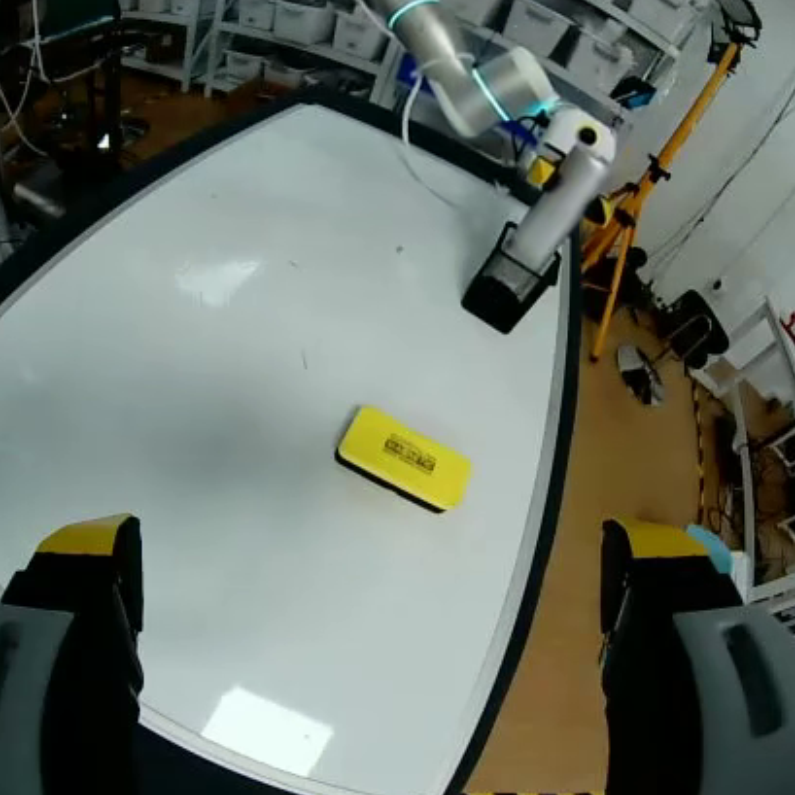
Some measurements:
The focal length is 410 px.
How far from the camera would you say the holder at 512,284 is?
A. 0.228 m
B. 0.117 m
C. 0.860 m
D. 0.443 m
D.
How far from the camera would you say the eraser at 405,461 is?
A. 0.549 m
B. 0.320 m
B.
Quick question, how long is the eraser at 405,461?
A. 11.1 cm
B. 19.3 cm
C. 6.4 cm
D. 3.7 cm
A.
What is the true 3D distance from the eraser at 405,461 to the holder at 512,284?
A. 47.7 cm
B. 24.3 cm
B.
